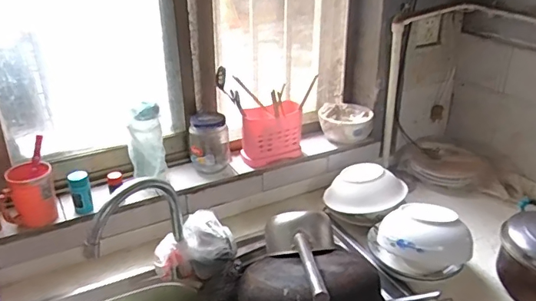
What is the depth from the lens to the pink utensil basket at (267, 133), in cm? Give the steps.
Opposite edges: (270, 105), (270, 163)
Physical span across the view ≈ 14.8 cm
Span in pixels = 163 − 105 = 58 px
Focal length ≈ 480 px
Distance = focal length × physical span / span in pixels = 480 × 14.8 / 58 = 122.5 cm
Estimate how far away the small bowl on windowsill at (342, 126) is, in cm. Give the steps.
Opposite edges: (318, 121), (373, 121)
Physical span across the view ≈ 15.2 cm
Span in pixels = 373 − 318 = 55 px
Distance = focal length × physical span / span in pixels = 480 × 15.2 / 55 = 132.7 cm
